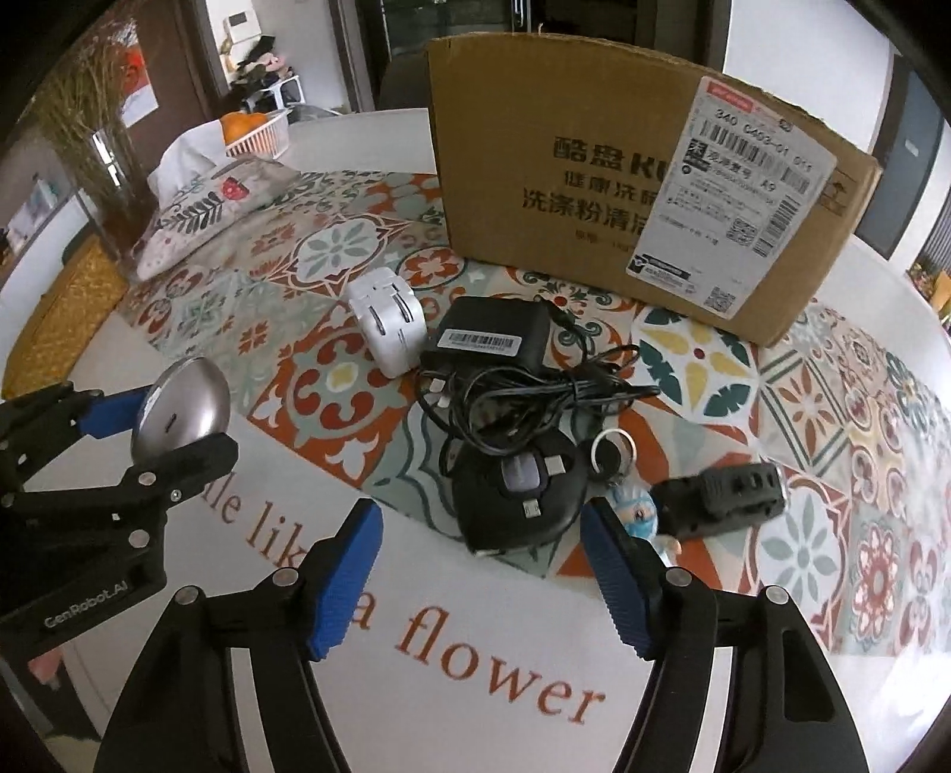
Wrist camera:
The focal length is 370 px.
From this vantage point, how far off is the white charger located at (387, 312)?
[A] 43 centimetres [B] 16 centimetres [C] 70 centimetres [D] 26 centimetres
=> [B]
To pick up the white charger located at (387, 312), how wide is it across? Roughly is fine.
=> 3 centimetres.
